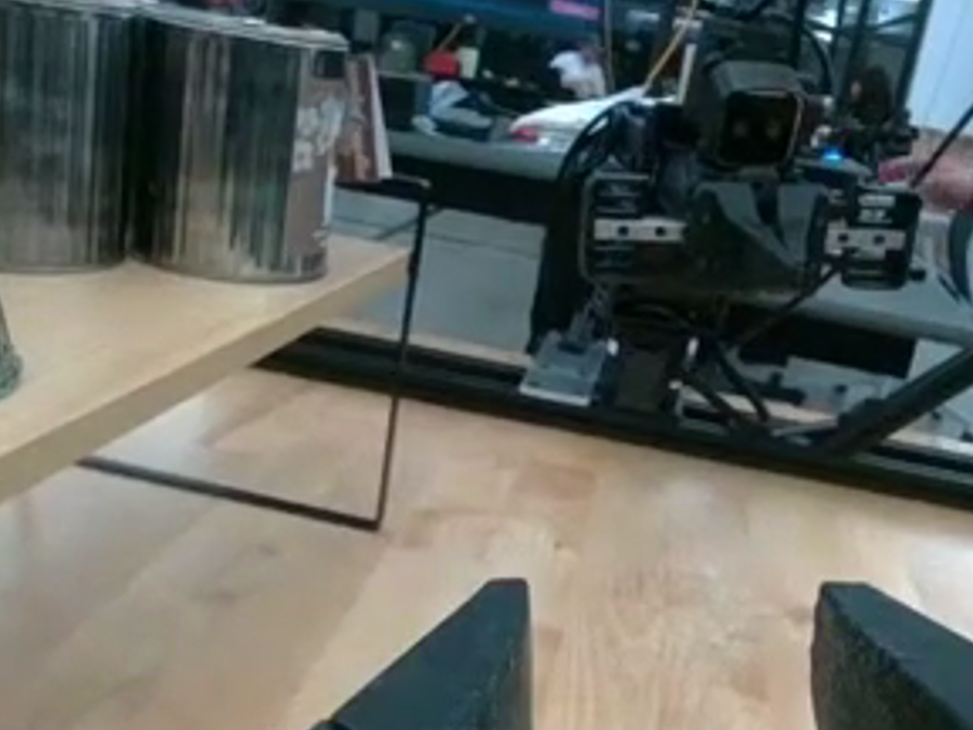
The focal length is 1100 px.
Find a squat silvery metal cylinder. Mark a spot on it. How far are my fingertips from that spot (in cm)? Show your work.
Where the fingertips would meet: pixel (664, 616), depth ≈ 11.0 cm
Squat silvery metal cylinder: pixel (241, 79), depth ≈ 38.3 cm
Forward = object depth - fingertip depth = 38.3 - 11.0 = 27.3 cm
Right of the fingertips ≈ -12.3 cm
Down from the fingertips ≈ -14.0 cm
Distance = √(forward² + right² + down²) = √(27.3² + (-12.3)² + (-14.0)²) = 33.1 cm
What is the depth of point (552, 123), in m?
1.268
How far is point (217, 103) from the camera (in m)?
0.383
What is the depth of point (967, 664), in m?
0.083
